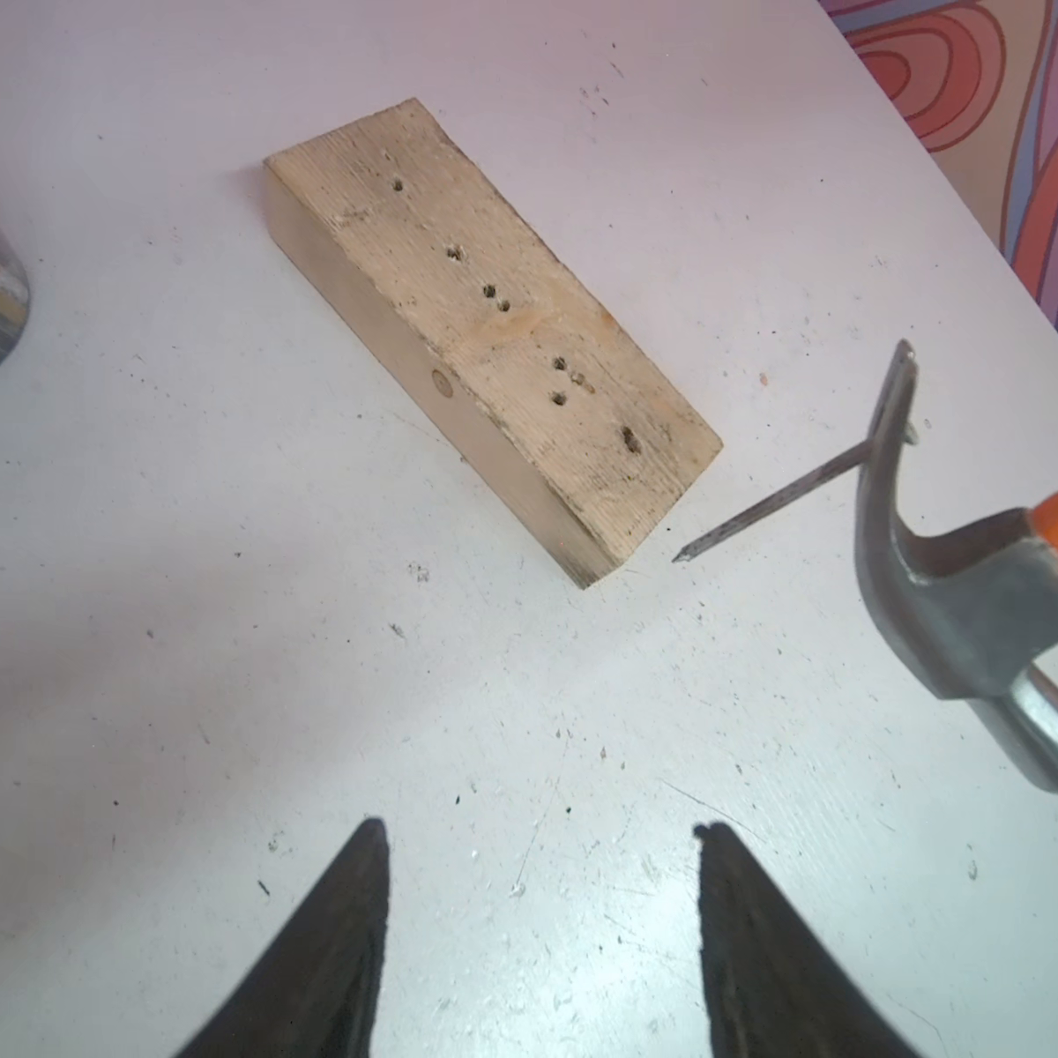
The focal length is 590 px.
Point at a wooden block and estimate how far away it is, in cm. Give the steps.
Position in the image: (450, 288)
Edge pixels: (318, 137), (657, 521)
Size in pixels = √((657 − 318)² + (521 − 137)²) = 512 px
Actual size ≈ 20.1 cm
Depth = focal length × actual size ÷ size in pixels = 590 × 20.1 ÷ 512 = 23.2 cm
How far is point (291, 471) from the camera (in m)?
0.232
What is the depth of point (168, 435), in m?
0.220
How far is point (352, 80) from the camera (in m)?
0.309
